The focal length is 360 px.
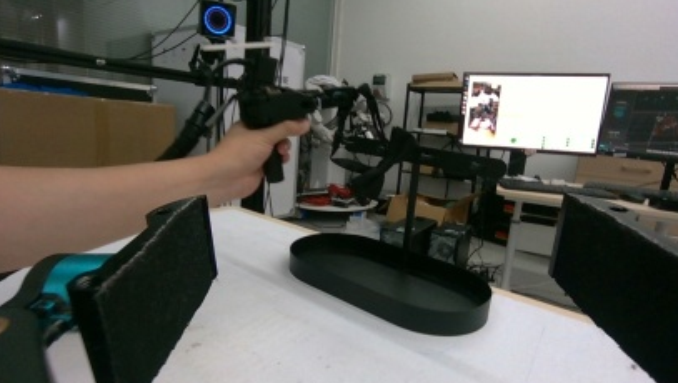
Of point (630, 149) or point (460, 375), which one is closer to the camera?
point (460, 375)

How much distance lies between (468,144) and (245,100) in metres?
1.577

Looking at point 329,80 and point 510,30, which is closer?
point 510,30

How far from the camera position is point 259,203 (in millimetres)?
1653

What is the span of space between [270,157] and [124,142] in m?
1.713

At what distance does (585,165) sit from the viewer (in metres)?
2.170

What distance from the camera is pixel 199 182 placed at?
1.204ft

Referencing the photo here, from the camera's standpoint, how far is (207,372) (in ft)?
1.020

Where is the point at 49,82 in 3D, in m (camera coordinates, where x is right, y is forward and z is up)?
(-1.498, 1.877, 0.565)

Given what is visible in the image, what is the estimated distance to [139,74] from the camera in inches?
50.46

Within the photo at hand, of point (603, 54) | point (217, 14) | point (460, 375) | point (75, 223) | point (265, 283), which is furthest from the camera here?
point (603, 54)

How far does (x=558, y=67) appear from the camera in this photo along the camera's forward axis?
8.839ft

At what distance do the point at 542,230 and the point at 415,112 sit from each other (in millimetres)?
2038

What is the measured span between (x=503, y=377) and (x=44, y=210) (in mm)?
418

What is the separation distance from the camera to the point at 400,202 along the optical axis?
9.494ft

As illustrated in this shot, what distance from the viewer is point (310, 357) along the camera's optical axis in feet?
1.115

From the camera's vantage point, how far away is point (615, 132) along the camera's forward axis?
157.6cm

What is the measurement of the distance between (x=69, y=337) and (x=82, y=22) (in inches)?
119.18

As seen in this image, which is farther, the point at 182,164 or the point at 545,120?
the point at 545,120

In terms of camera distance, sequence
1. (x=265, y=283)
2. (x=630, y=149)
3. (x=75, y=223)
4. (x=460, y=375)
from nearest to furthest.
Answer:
(x=75, y=223) → (x=460, y=375) → (x=265, y=283) → (x=630, y=149)

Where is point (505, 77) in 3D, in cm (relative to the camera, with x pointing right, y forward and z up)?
(77.1, 166.5, 52.9)

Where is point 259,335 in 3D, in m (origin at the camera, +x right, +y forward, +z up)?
(-0.081, 0.367, -0.147)

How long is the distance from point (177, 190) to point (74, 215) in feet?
0.279
